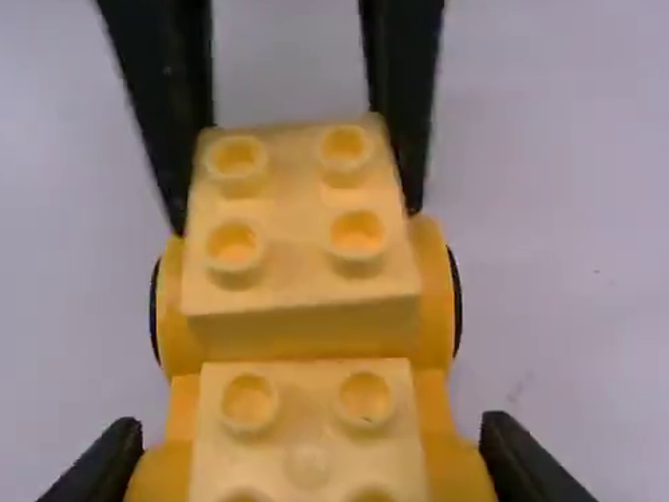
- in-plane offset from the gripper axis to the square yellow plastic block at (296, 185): left 4 mm / up 46 mm
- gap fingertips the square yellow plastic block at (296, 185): 48 mm
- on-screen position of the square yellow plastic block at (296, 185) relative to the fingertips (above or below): above
